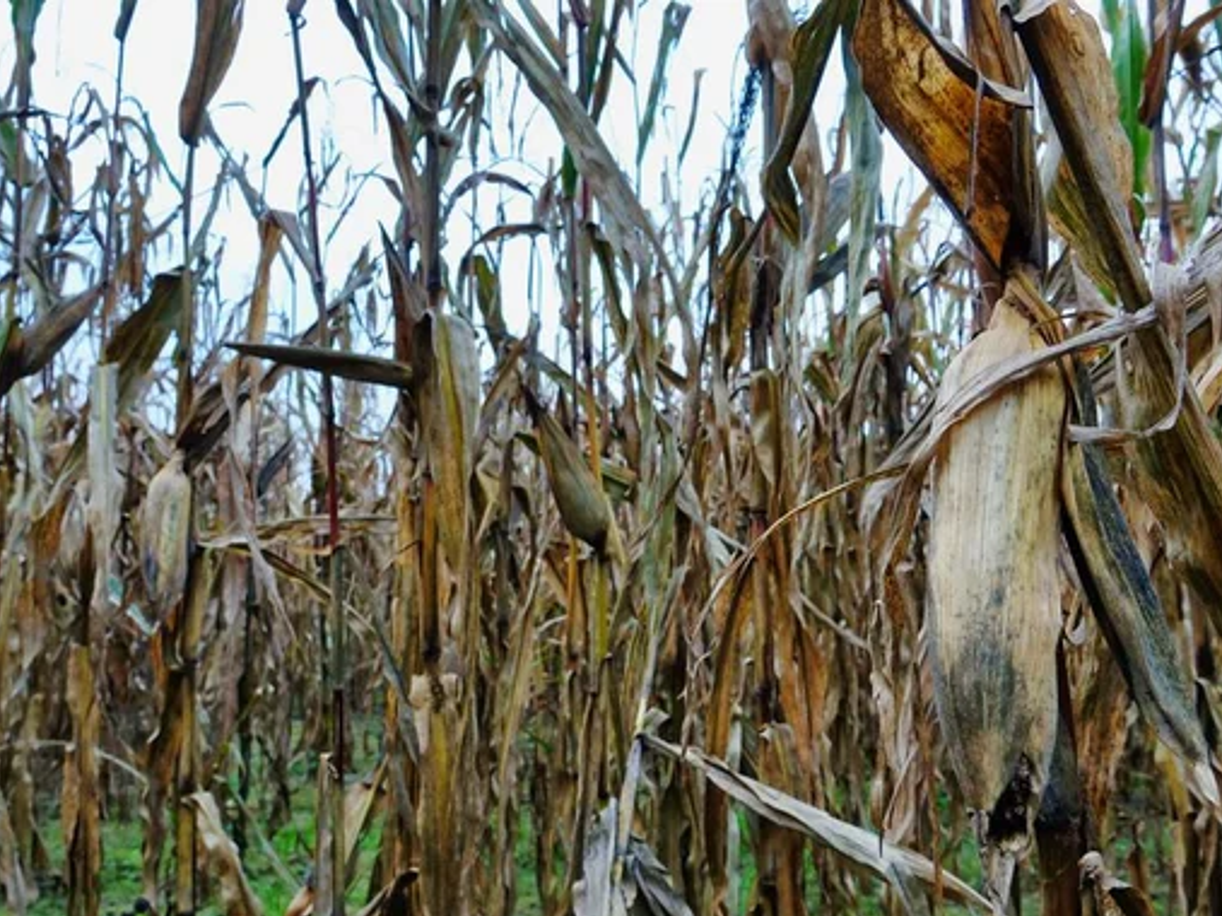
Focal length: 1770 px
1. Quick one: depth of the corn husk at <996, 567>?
0.951 metres
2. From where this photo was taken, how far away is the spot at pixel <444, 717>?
1.572 metres
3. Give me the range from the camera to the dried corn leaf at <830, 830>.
1.339 metres
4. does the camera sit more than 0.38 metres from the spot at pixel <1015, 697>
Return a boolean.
true
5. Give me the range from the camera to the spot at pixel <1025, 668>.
0.935 metres
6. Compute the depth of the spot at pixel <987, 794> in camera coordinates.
0.931 metres
